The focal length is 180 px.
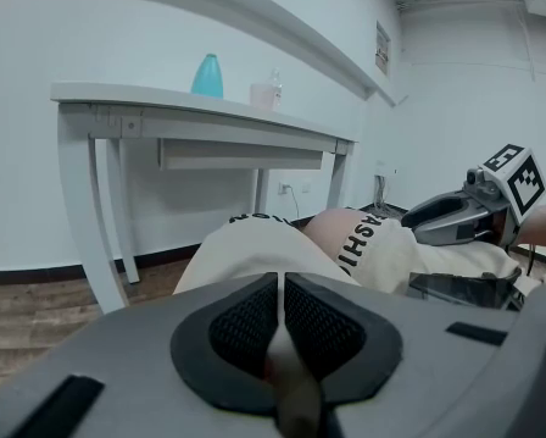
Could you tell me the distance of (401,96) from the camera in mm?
1735

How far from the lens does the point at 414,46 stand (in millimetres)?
1354

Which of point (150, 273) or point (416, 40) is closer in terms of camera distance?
point (150, 273)

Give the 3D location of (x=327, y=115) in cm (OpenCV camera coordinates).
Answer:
(45.2, -85.0, 132.7)

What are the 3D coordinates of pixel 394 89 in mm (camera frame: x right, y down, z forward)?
(1529, -1560, 1664)

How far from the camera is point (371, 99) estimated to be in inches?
61.41

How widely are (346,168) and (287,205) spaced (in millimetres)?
773

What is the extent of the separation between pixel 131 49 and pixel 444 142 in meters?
2.88

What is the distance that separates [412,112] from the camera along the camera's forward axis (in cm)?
170.7

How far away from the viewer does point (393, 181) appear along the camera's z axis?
2.12 meters

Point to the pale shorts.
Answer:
[258, 244]

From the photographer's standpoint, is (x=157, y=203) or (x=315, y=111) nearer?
(x=157, y=203)

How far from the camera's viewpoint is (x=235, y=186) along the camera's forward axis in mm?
1058

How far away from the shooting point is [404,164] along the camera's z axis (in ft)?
6.45

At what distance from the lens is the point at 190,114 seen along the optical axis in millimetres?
274

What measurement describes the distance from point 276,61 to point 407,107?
6.424ft

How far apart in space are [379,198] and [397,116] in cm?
112.8

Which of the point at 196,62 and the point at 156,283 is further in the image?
the point at 156,283
